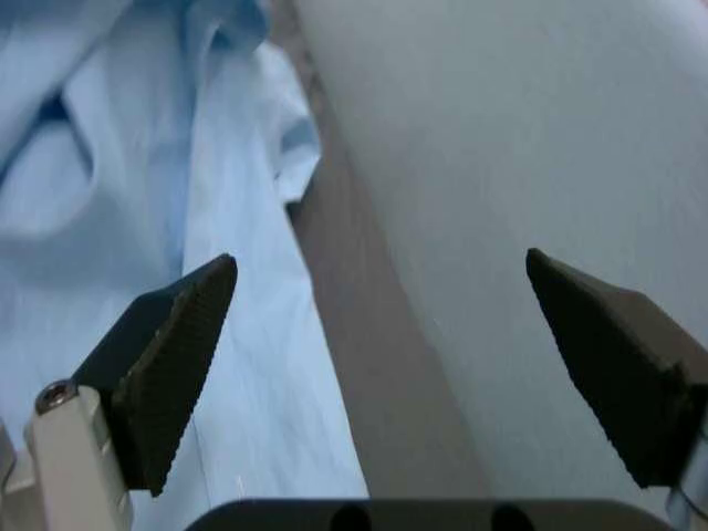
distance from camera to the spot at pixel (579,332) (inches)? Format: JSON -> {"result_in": 3.8}
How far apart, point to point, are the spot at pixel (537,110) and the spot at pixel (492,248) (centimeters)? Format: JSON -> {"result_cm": 12.6}
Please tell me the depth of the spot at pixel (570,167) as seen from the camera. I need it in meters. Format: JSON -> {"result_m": 0.380}
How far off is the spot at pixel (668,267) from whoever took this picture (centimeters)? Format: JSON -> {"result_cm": 32.4}
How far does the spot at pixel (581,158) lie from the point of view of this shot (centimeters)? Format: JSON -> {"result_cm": 37.3}
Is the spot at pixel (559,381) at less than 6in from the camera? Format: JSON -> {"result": false}
